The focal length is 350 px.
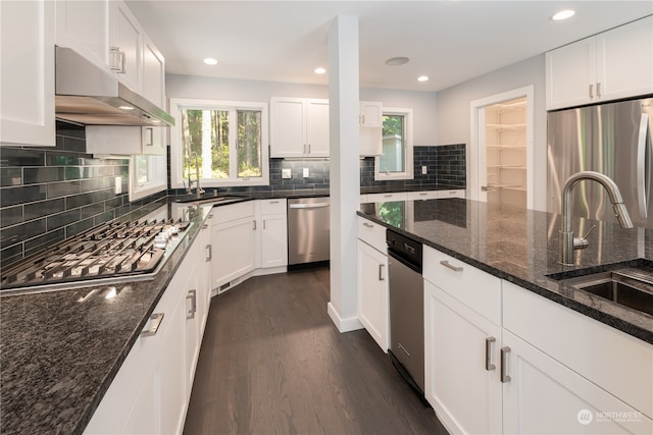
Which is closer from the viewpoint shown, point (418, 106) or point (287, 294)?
point (287, 294)

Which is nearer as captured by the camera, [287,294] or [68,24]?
[68,24]

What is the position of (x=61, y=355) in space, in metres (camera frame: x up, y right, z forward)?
(-0.28, -0.53, 0.71)

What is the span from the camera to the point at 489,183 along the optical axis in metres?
5.31

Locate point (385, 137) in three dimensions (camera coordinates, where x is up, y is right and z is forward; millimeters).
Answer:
(1164, 847, 5090)

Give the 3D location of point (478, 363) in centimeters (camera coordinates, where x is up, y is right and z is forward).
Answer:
(-53, 55, 128)

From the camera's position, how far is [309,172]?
4574 millimetres

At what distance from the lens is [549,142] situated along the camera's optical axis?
3.51 m

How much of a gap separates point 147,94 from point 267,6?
0.99m

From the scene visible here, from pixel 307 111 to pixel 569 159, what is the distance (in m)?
2.77

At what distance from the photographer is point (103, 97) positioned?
120cm

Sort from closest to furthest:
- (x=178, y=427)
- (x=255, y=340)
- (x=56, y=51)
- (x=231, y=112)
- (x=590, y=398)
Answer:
(x=590, y=398), (x=56, y=51), (x=178, y=427), (x=255, y=340), (x=231, y=112)

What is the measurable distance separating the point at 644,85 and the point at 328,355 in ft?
10.4

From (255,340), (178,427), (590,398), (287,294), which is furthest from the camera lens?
(287,294)

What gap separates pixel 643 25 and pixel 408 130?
8.76 feet

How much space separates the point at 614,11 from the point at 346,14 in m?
1.98

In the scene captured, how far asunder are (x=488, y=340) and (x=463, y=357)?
21cm

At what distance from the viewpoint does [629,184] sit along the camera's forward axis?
2881mm

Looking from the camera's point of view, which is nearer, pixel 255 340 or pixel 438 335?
pixel 438 335

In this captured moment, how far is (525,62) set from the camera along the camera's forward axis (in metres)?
3.69

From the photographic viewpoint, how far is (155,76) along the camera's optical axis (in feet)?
7.89

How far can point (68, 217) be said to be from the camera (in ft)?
5.64

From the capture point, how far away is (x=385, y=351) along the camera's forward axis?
2.15 meters
